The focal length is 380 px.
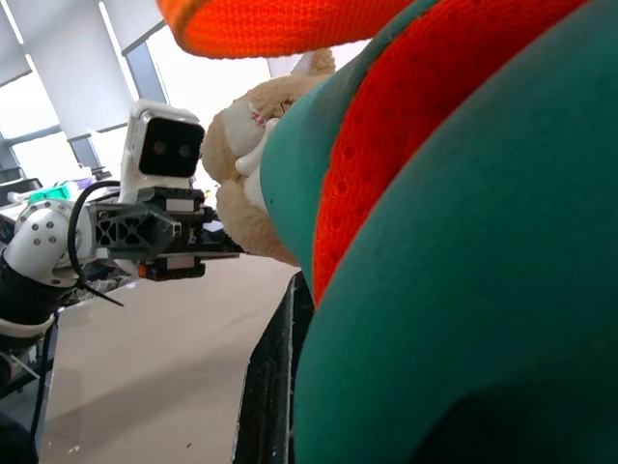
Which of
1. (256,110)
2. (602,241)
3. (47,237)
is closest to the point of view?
(602,241)

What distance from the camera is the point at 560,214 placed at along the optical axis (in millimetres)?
45

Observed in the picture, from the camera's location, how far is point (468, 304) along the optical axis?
0.171ft

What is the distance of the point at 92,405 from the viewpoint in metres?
0.40

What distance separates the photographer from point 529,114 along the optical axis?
49mm

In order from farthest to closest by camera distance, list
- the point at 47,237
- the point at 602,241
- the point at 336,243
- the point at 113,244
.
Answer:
1. the point at 47,237
2. the point at 113,244
3. the point at 336,243
4. the point at 602,241

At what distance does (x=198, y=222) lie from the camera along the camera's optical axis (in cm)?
25.1

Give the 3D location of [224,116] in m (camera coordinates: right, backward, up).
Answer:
(-0.029, -0.140, 0.042)

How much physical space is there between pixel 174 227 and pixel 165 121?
8.4 cm

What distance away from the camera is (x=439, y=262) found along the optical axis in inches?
1.96

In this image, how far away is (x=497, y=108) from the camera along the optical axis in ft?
0.17

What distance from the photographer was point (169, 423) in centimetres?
34.3

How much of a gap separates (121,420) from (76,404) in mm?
77

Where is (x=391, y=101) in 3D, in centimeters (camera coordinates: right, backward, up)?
(1.4, -5.9, 2.1)

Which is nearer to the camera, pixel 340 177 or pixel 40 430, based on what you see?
pixel 340 177

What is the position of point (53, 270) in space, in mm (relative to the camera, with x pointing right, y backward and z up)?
(-207, -314, -32)

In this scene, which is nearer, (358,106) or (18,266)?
(358,106)

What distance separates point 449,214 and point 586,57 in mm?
24

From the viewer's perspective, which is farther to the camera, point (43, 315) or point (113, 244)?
point (43, 315)

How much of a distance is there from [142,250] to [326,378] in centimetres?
18.3

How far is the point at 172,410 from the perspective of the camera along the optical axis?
1.175 ft

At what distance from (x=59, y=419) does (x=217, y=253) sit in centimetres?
29.4
